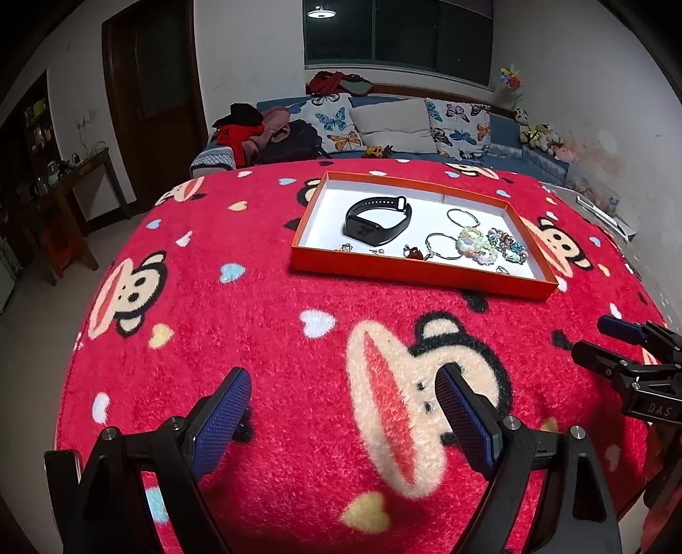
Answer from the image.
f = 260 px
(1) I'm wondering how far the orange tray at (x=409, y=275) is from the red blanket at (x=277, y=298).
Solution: 13.0 centimeters
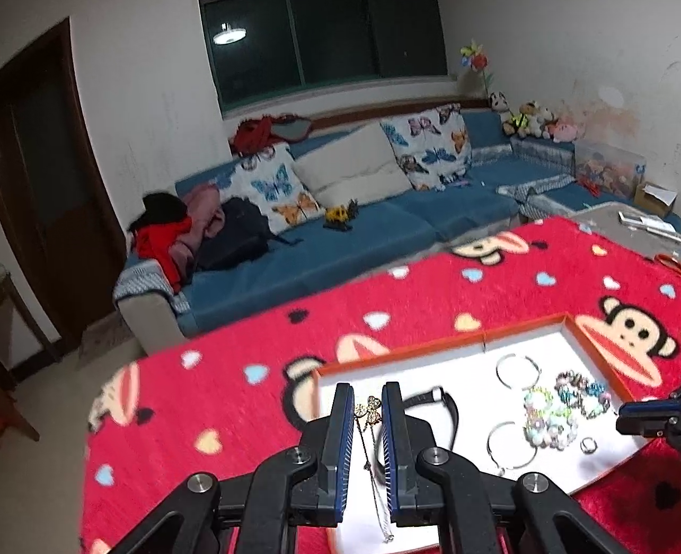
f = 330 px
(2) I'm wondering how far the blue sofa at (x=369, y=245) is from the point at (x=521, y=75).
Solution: 193.2 centimeters
